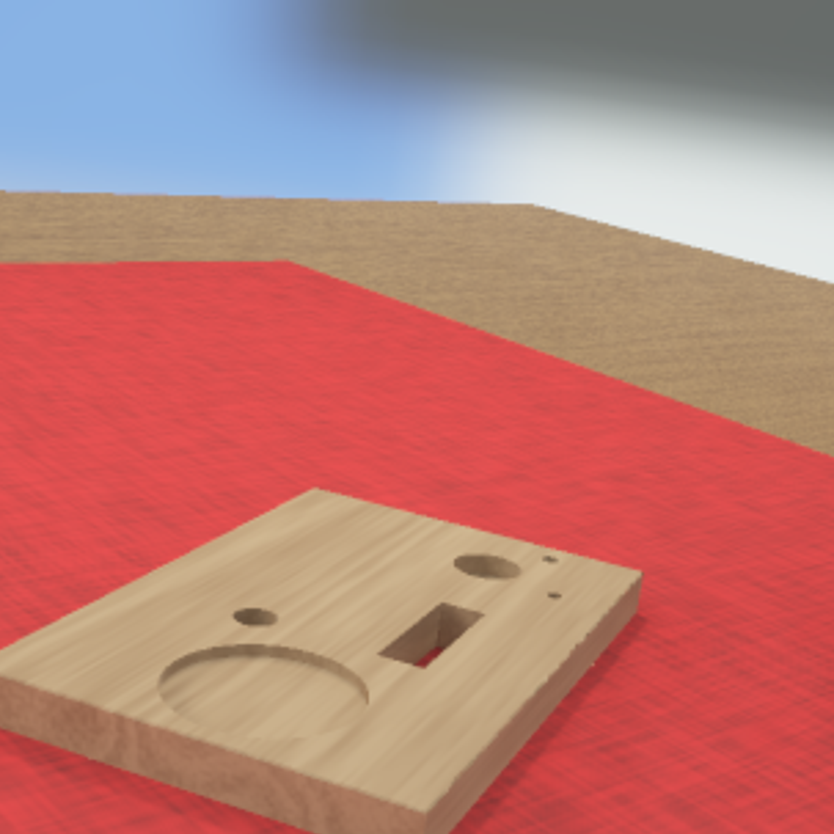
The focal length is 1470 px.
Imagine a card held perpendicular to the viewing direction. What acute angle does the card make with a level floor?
75 deg.
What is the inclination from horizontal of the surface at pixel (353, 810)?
90 deg.
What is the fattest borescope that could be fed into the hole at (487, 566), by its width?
20mm.
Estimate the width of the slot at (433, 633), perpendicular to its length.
13mm.
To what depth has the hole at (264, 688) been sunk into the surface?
3mm.
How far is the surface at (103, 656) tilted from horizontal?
0 deg.
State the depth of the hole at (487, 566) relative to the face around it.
6mm.
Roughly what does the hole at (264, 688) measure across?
49mm.
